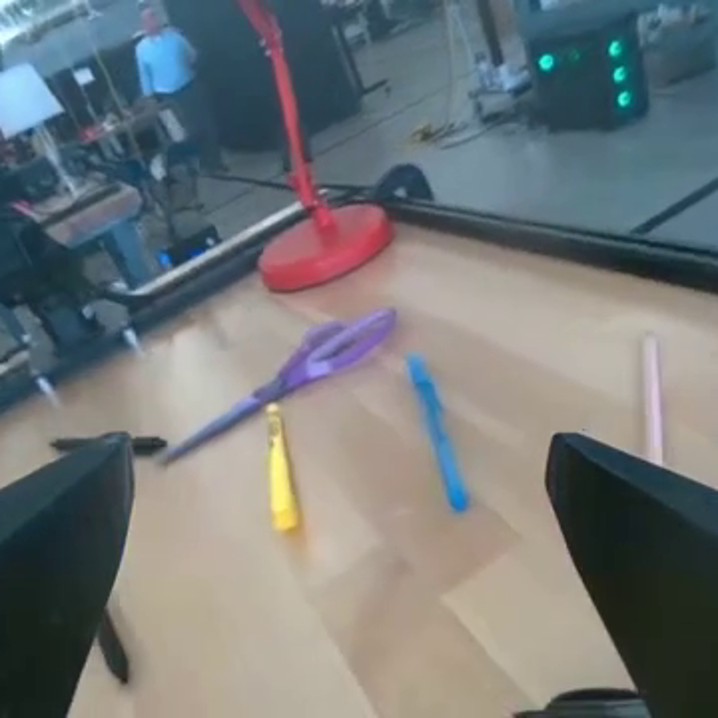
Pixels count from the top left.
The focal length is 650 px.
1. If a tool sweeps the blue pen @ x=451, y=477 rightward in the camera image, does the blue pen @ x=451, y=477 get closer to the clip pen @ x=284, y=507? Format: JSON
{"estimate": "no"}
2. If the arm must stay on the far side of the scissors @ x=338, y=346 from the blue pen @ x=451, y=477, which side of the scissors @ x=338, y=346 should it be on, right or left? Format: JSON
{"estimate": "left"}
